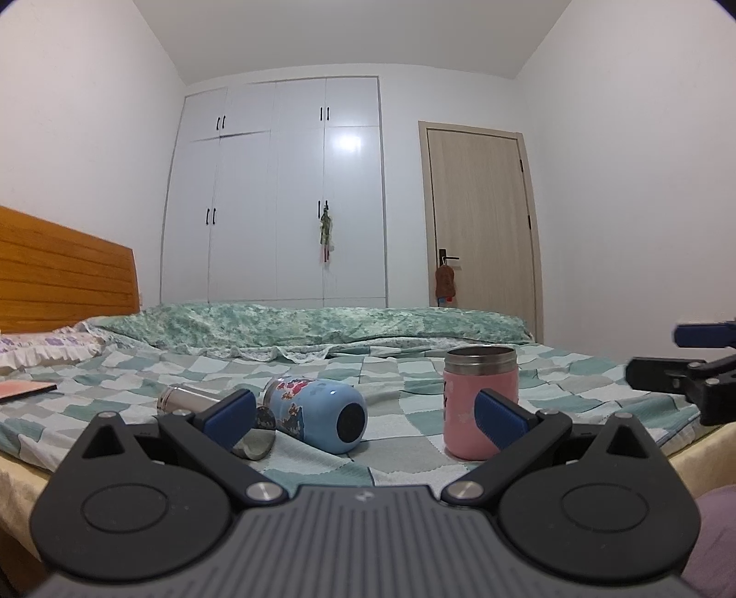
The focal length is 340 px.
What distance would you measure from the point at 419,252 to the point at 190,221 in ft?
5.888

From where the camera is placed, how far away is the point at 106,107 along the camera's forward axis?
140.5cm

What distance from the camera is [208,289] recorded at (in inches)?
93.78

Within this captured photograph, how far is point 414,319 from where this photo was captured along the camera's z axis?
125.6cm

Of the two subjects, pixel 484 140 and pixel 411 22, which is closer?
pixel 411 22

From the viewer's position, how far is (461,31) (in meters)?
2.057

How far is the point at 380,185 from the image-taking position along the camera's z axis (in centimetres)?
247.5

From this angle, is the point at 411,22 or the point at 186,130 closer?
the point at 411,22

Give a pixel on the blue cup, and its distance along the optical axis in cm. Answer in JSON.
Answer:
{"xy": [318, 414], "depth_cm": 35.7}

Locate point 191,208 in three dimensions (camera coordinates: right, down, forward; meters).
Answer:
(-1.413, -0.785, 2.395)

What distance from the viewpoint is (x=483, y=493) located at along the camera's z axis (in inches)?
2.40

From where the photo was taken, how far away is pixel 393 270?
96.71 inches

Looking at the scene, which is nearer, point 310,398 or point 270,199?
point 310,398

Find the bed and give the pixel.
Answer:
(396, 377)

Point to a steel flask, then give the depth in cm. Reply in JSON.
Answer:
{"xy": [198, 400], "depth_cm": 36.4}

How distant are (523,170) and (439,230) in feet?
3.243

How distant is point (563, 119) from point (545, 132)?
11.03 inches

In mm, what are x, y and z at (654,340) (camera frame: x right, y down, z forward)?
(1515, 176, 1356)

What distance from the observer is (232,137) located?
2426mm

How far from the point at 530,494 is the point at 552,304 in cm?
274.7
